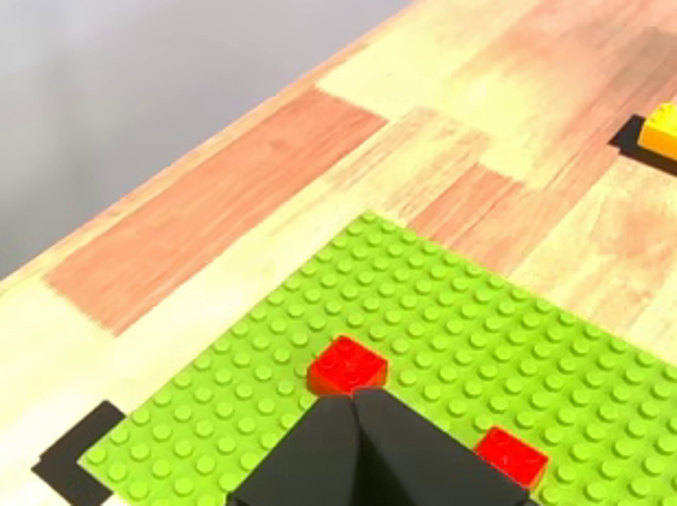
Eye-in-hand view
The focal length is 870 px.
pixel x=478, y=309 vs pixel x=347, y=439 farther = pixel x=478, y=309
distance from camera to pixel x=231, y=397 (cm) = 47.3
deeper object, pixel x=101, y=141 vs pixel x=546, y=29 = pixel x=101, y=141
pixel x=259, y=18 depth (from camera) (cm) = 144.5
